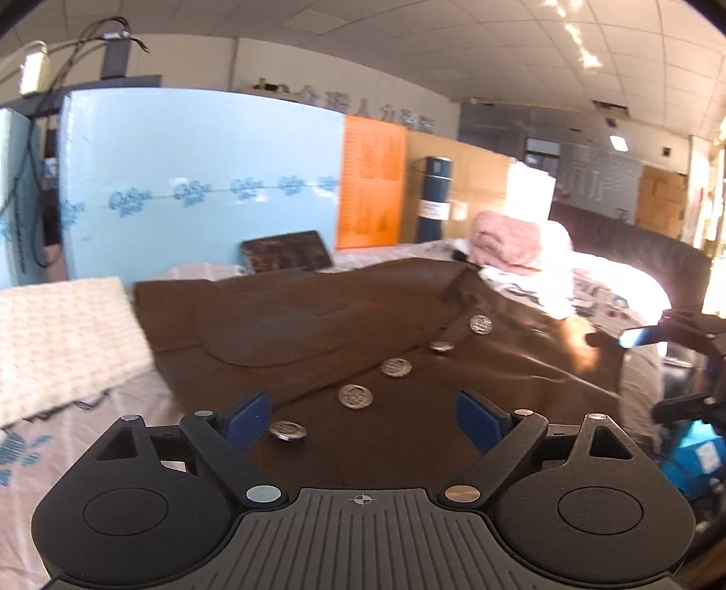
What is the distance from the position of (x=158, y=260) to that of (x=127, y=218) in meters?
0.063

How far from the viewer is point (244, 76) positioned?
3.081 meters

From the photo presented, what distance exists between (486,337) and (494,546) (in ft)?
0.801

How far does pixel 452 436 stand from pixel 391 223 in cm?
56.8

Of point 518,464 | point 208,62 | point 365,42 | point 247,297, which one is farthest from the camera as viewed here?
point 365,42

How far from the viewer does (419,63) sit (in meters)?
4.012

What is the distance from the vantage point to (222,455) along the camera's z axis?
72mm

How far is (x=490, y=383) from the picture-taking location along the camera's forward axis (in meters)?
0.217

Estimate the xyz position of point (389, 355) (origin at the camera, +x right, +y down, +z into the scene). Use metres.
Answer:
(0.019, 0.032, 0.254)

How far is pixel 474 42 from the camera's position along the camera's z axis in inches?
118.18

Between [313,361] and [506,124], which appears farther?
[506,124]

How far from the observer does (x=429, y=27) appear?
2.736 metres

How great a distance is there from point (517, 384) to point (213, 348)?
229 millimetres

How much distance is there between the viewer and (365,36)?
304.9 centimetres

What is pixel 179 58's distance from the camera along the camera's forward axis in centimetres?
254.8

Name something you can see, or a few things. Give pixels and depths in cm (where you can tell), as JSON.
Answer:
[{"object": "brown jacket", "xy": [363, 327], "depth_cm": 29.1}, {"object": "white knitted cloth", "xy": [59, 336]}]

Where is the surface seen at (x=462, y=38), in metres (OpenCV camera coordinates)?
(1.150, -3.243, 2.926)

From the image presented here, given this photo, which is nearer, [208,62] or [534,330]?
[534,330]
